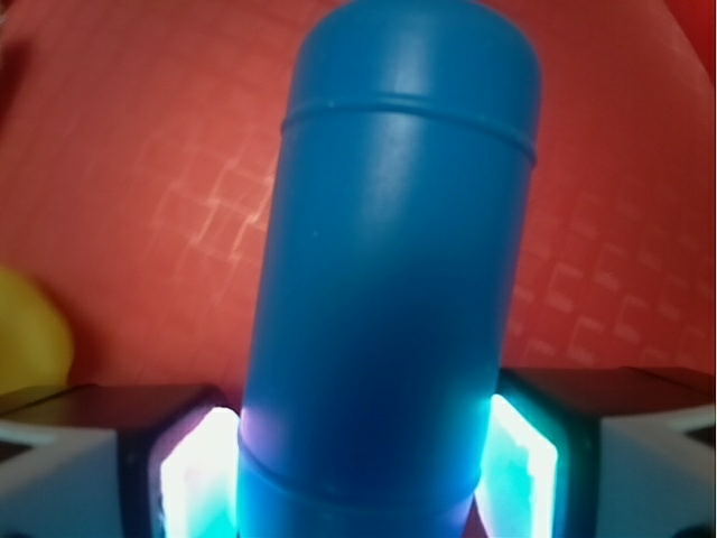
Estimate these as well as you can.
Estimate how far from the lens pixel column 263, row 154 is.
7.0 centimeters
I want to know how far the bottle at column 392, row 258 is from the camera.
4.7 centimeters
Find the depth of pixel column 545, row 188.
7.4 centimeters
